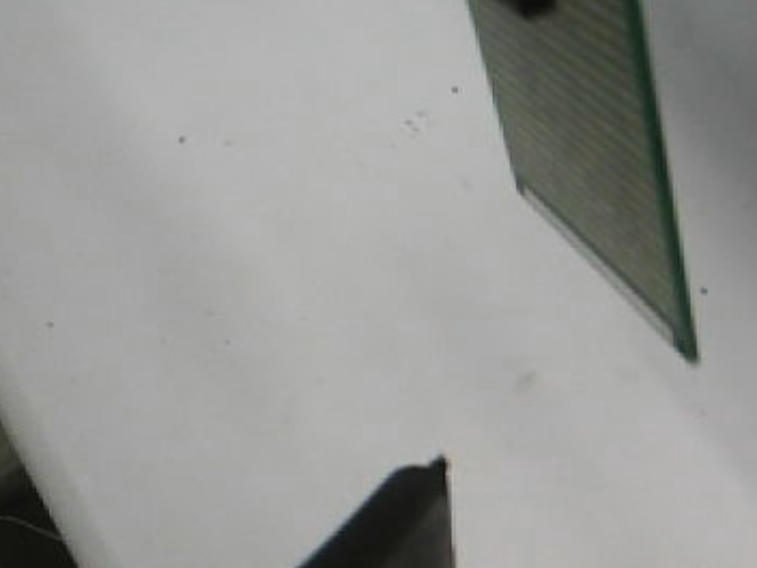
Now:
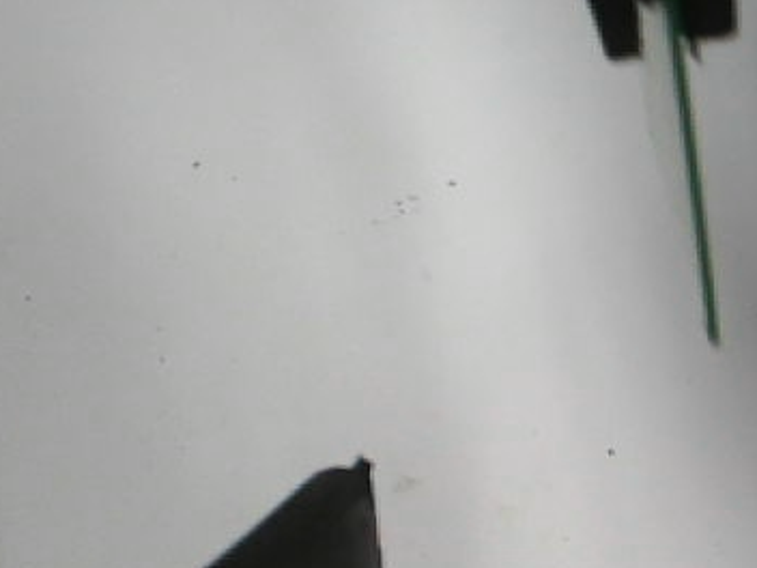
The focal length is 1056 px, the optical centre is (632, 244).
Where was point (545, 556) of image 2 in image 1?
[682, 398]
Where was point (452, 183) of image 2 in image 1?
[453, 89]
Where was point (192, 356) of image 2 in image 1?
[259, 326]
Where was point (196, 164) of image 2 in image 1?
[180, 140]
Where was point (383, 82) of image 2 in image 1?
[344, 10]
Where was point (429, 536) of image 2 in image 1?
[568, 417]
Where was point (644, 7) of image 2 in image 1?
moved
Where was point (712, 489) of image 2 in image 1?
out of view
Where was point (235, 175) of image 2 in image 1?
[227, 139]
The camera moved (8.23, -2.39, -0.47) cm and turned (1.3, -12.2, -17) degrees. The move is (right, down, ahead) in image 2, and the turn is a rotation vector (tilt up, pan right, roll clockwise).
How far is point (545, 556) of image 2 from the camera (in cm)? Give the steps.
Match in image 1: (682, 398)
Lens distortion: small
Corrected for the turn = (682, 398) rotated by (-1.3, 12.2, 17) degrees = (857, 469)
Shift in x = 857 - 545 = 312 px
Pixels from centre = 857 - 632 = 225 px
Depth = (focal length * move right - pixels from centre * move ahead) / shift = (1056 * 8.23 - 225 * (-0.47)) / 312 = (8690.88 - (-105.75)) / 312 = 8796.63 / 312 = 28.2 cm
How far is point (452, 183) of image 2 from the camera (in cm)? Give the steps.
Match in image 1: (453, 89)
Lens distortion: small
Corrected for the turn = (453, 89) rotated by (-1.3, 12.2, 17) degrees = (725, 102)
Shift in x = 725 - 452 = 273 px
Pixels from centre = 725 - 632 = 93 px
Depth = (focal length * move right - pixels from centre * move ahead) / shift = (1056 * 8.23 - 93 * (-0.47)) / 273 = (8690.88 - (-43.71)) / 273 = 8734.59 / 273 = 32.0 cm
